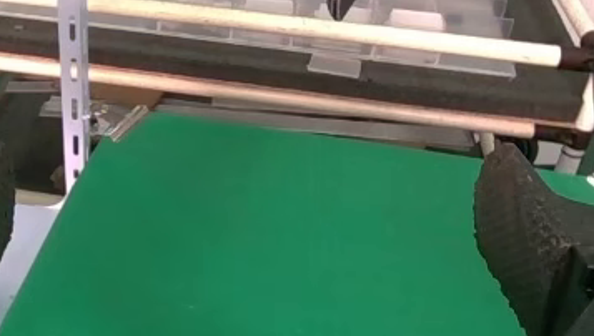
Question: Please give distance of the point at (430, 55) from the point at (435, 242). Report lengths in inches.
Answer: 15.7 in

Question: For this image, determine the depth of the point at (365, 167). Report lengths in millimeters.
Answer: 812 mm

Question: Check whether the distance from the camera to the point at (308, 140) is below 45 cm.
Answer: no

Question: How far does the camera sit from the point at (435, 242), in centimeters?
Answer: 72.8 cm

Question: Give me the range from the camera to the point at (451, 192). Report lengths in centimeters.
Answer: 79.6 cm

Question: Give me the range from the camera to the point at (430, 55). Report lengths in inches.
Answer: 41.3 in

